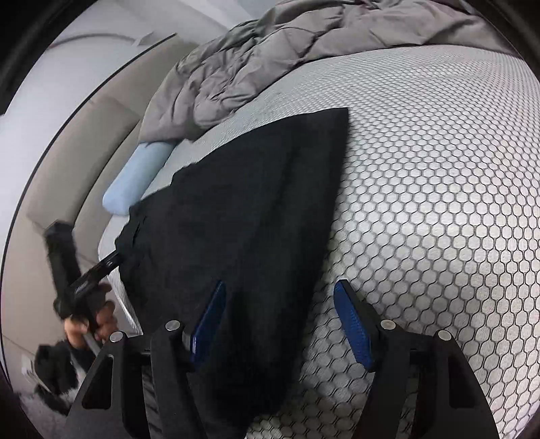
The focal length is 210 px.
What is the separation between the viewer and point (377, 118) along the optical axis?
0.565 feet

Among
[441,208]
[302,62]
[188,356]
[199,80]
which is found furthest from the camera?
[199,80]

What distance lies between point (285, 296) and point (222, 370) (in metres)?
0.067

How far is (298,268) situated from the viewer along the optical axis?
0.130 m

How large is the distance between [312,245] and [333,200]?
4.0cm

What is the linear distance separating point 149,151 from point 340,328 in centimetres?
104.6

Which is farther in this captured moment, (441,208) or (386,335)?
(441,208)

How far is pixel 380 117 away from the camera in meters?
0.170

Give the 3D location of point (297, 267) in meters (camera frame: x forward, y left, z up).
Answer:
(0.130, -0.012, -0.021)

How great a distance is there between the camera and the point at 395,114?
0.524 feet

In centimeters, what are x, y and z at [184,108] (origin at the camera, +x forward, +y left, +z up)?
(70.9, 40.0, 52.8)

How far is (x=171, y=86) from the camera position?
73.8cm

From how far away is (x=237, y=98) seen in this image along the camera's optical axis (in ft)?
1.829

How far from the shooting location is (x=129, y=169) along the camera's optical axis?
76.4 cm

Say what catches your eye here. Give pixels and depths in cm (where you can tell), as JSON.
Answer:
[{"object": "crumpled grey duvet", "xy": [270, 51]}, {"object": "light blue roll", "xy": [135, 182], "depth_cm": 76.4}, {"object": "pants", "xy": [243, 220]}]

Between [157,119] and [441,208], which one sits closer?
[441,208]

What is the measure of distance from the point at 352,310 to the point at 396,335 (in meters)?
0.025

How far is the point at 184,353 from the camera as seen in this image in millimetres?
65
